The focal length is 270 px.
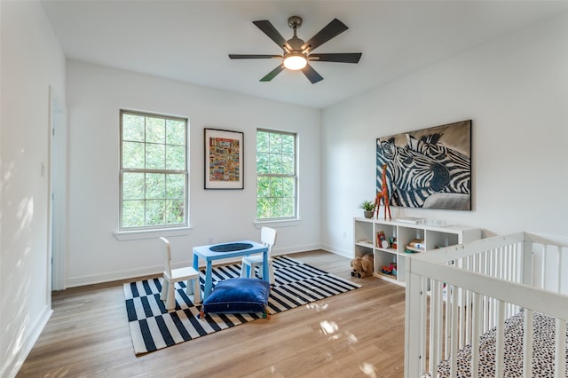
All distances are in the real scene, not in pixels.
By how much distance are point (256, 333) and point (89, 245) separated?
2447 millimetres

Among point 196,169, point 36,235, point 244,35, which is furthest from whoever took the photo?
point 196,169

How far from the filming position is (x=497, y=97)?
9.16 ft

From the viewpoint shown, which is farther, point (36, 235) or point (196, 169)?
point (196, 169)

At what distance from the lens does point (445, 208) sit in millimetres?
3227

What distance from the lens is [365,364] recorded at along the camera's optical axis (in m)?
1.85

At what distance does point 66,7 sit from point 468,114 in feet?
13.3

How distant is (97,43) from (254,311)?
3185 millimetres

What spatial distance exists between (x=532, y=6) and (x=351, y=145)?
258 centimetres

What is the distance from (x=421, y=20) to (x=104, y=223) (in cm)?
413

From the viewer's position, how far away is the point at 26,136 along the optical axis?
6.50 feet

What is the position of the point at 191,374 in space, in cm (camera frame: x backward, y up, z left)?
(-177, -121, 61)

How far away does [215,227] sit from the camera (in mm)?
4141

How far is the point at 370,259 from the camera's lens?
12.1ft

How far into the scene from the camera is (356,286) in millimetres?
3279

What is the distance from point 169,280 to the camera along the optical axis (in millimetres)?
2600

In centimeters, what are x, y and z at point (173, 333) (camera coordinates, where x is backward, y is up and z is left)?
(-222, -119, 91)

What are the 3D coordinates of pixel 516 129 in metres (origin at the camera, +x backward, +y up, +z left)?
(-2.66, 0.59, -2.29)

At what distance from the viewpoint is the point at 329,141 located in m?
5.03

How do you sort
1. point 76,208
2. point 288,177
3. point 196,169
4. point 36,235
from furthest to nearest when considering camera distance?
1. point 288,177
2. point 196,169
3. point 76,208
4. point 36,235

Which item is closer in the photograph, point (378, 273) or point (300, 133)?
point (378, 273)

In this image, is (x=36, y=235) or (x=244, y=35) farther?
(x=244, y=35)

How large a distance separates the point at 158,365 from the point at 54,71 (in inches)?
114
